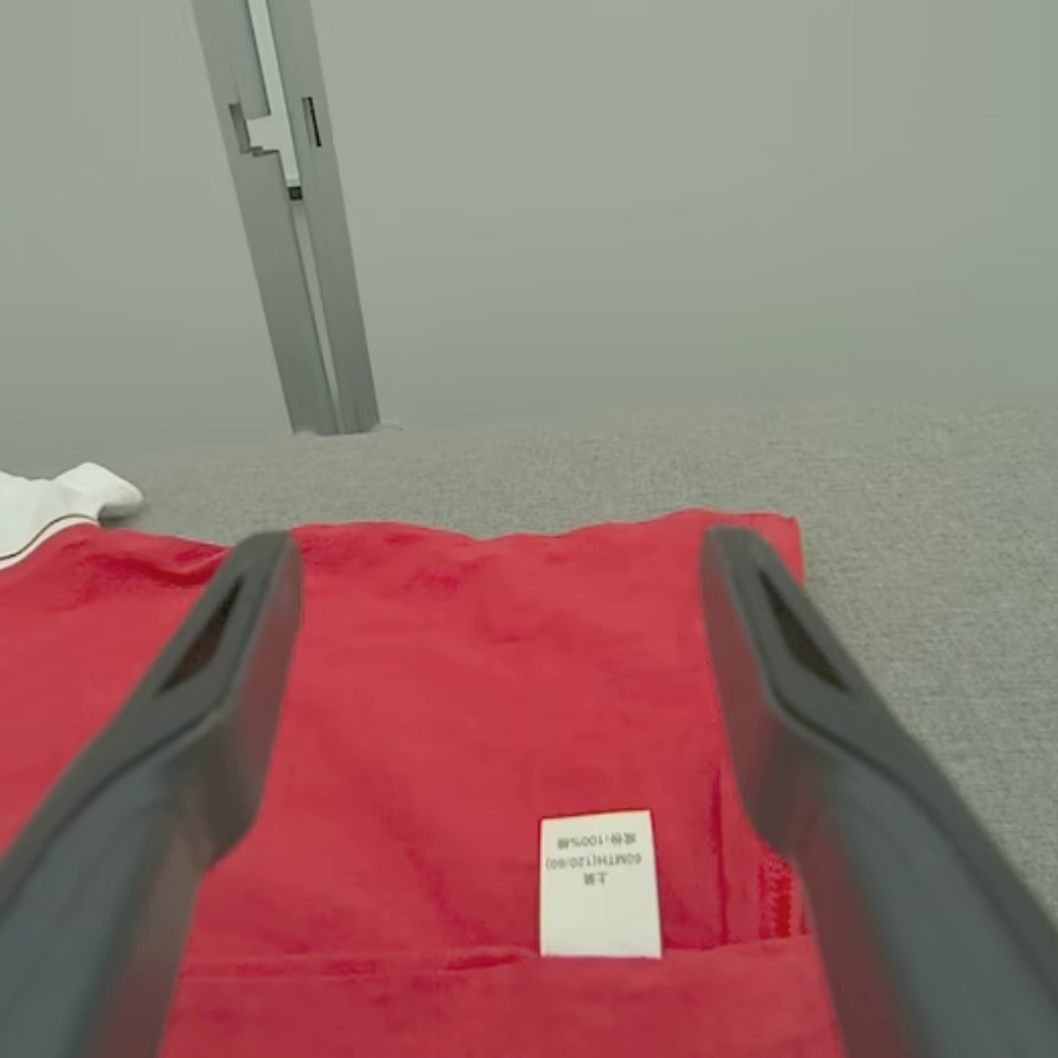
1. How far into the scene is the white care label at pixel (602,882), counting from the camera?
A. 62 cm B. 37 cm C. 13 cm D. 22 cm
D
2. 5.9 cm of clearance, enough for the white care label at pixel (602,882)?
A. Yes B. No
A
